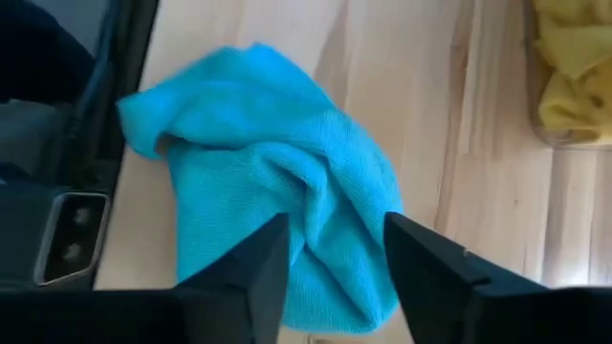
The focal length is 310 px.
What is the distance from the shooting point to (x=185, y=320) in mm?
35

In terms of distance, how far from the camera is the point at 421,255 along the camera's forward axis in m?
0.077

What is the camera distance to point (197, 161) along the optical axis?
0.166 meters

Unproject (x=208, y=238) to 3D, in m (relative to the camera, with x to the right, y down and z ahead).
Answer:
(-0.057, 0.036, 0.171)

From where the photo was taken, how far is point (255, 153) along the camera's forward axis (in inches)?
6.16

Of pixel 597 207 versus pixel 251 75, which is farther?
pixel 597 207

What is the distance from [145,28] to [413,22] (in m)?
0.193

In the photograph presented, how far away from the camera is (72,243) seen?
0.157m

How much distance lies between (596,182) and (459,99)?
5.61 inches

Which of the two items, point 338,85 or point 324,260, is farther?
point 338,85

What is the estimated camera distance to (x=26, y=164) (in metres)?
0.168

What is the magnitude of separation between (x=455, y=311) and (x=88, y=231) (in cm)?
18.4

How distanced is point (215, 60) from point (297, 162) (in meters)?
0.083

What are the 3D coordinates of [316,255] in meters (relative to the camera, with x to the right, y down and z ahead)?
(0.003, 0.048, 0.179)

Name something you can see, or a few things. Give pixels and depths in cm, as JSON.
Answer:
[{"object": "loose teal-blue towel", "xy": [277, 191], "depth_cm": 16.6}]

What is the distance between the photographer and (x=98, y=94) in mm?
186

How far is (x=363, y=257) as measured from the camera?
18.0 cm

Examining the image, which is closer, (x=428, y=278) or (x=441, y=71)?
(x=428, y=278)
